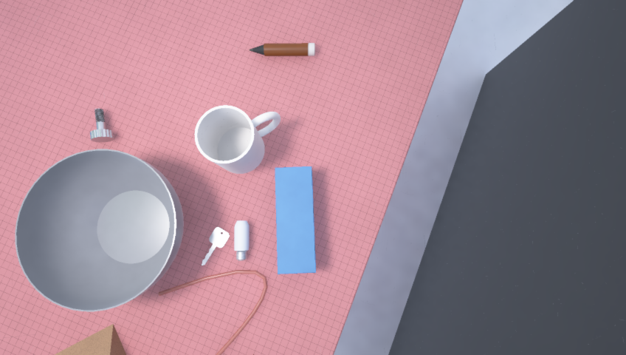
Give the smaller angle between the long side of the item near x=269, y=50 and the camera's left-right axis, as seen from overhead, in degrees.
1 deg

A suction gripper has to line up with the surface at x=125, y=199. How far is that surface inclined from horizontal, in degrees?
0 deg

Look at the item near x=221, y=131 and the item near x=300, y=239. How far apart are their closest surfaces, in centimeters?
2.9 centimeters

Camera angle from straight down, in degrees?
7 deg

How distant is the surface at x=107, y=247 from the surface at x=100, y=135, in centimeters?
15.8 centimeters

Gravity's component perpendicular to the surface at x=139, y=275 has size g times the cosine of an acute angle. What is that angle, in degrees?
48 deg

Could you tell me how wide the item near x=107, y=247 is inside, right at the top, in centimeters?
18.6 centimeters

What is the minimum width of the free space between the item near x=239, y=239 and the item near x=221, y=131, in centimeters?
6.8 centimeters

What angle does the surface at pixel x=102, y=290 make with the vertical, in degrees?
29 deg

